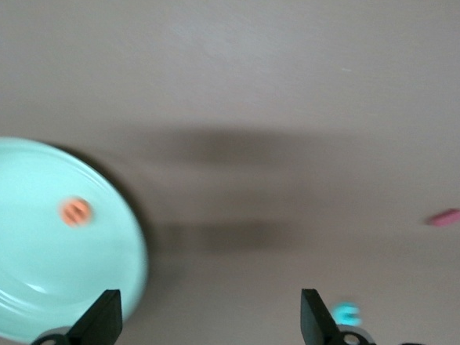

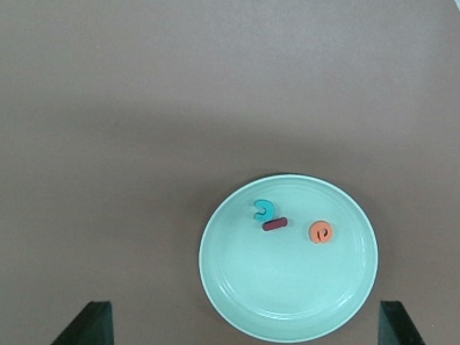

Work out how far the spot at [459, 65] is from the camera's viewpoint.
Estimated at 463 mm.
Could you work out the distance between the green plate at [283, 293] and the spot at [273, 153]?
About 166 mm.
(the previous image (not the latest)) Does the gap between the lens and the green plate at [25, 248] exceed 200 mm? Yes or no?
yes
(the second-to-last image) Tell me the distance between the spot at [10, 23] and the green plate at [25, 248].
My estimate is 197 mm.
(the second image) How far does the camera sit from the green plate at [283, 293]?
532 mm or so.
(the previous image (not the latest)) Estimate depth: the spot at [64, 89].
The depth is 256 mm.
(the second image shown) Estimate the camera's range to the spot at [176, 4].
About 472 mm from the camera.
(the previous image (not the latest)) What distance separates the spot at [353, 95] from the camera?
Depth: 255 mm.
